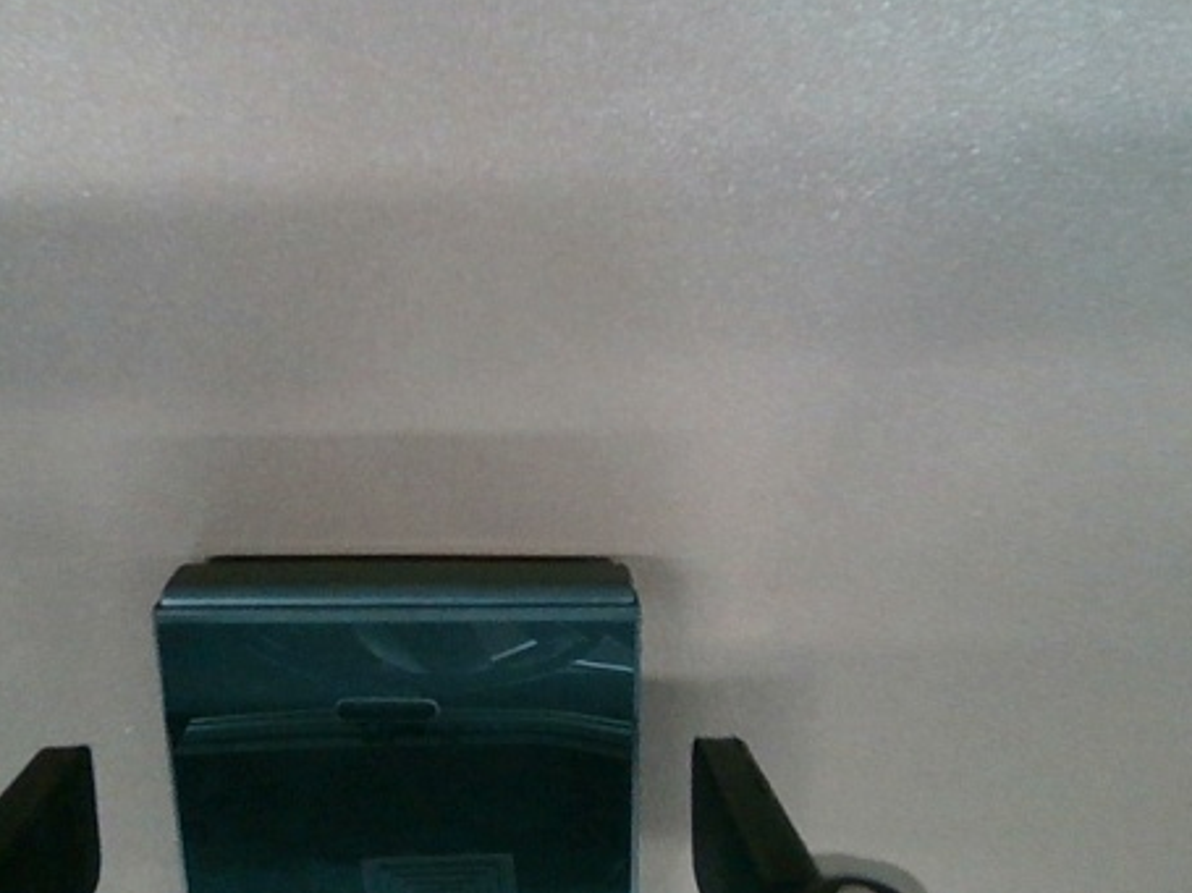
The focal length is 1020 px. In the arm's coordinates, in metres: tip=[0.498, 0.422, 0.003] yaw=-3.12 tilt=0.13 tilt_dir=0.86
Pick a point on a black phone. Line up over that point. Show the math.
Black phone: at (396, 784)
Where the gripper would land: (395, 760)
Error right in the picture ≈ 0.003 m
Error up in the picture ≈ 0.009 m, after correcting for the viewing angle (in raw pixels, the point is below the landing spot)
Picture right, in the arm's axes = (cos(yaw), sin(yaw)) = (cos(-3.12), sin(-3.12)) = (-1.000, -0.022)
Picture up, in the arm's axes = (-sin(yaw), cos(yaw)) = (0.022, -1.000)
Move = error right × picture right + error up × picture up = 0.003 × (-1.000, -0.022) + 0.009 × (0.022, -1.000) = (-0.003, -0.009) m
New position = tip + move = (0.498, 0.422) + (-0.003, -0.009) = (0.495, 0.413) m
Length of the move = √((-0.003)² + (-0.009)²) = 0.009 m
Already lined up (within 0.02 m)? 0.009 < 0.02, so yes
